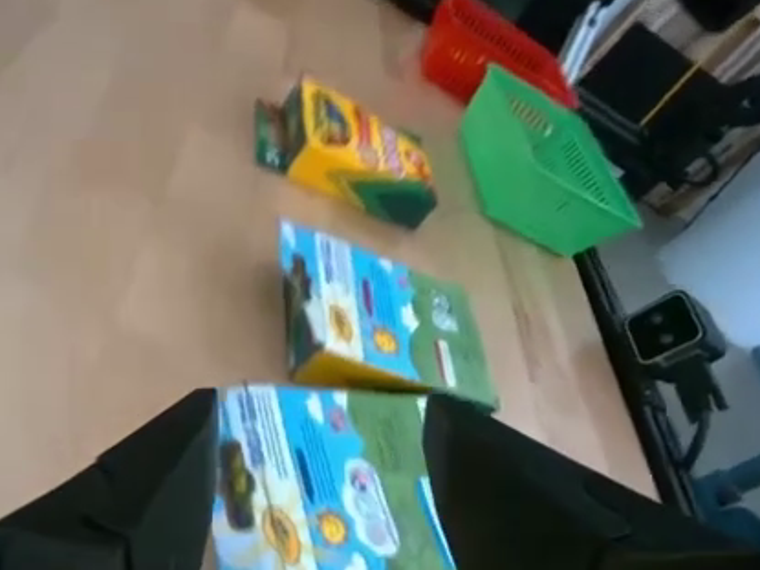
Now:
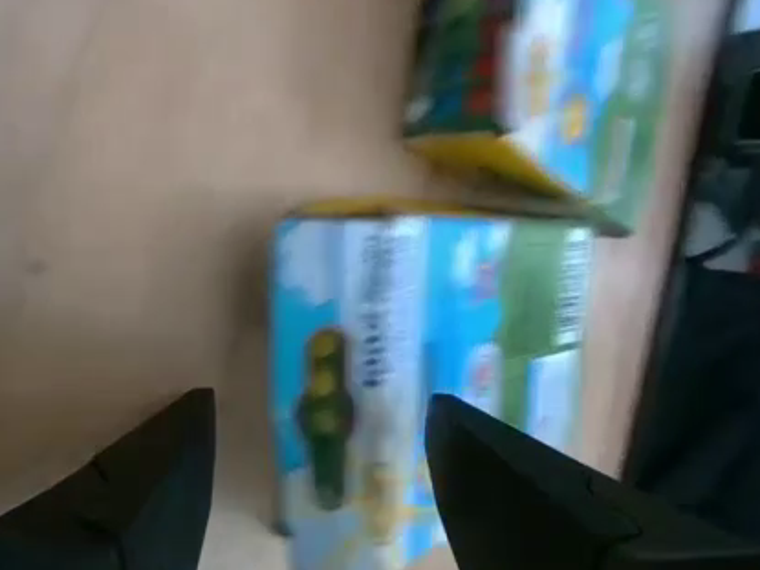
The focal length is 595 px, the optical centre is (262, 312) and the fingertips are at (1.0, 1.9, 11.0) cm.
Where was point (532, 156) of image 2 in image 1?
[352, 359]
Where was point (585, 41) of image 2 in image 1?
[381, 306]
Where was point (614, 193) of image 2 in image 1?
[451, 380]
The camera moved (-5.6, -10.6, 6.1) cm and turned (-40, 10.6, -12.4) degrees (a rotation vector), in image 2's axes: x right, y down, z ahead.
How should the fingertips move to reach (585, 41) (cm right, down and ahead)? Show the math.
Match in image 1: (381, 306)
Lens distortion: small
Corrected for the turn = (381, 306) rotated by (40, -10.6, 12.4) degrees = (336, -163)
Disparity in x = 336 - 585 = -249 px
Pixels from centre = 336 - 262 = 74 px
Depth = (focal length * move right - pixels from centre * move ahead) / disparity = (595 * (-5.6) - 74 * 6.1) / (-249) = (-3332 - 451.4) / (-249) = -3783.4 / (-249) = 15.2 cm
Right of the camera ≈ 8.4 cm
Down from the camera ≈ -7.0 cm
Offset = (right, down, depth) - fingertips = (8.4, -7.0, 15.2) - (1.0, 1.9, 11.0) = (7.4, -8.9, 4.2) cm
Between the fingers? no
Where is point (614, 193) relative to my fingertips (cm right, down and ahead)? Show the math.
Match in image 1: (451, 380)
Lens distortion: small
Corrected for the turn = (451, 380) rotated by (40, -10.6, 12.4) degrees = (381, -36)
Disparity in x = 381 - 614 = -233 px
Pixels from centre = 381 - 262 = 119 px
Depth = (focal length * move right - pixels from centre * move ahead) / disparity = (595 * (-5.6) - 119 * 6.1) / (-233) = (-3332 - 725.9) / (-233) = -4057.9 / (-233) = 17.4 cm
Right of the camera = (x - centre x) * depth / focal length = (614 - 262) * 17.4 / 595 = 10.3 cm
Down from the camera = (y - centre y) * depth / focal length = (193 - 312) * 17.4 / 595 = -3.5 cm
Offset = (right, down, depth) - fingertips = (10.3, -3.5, 17.4) - (1.0, 1.9, 11.0) = (9.3, -5.4, 6.4) cm
Between the fingers? no
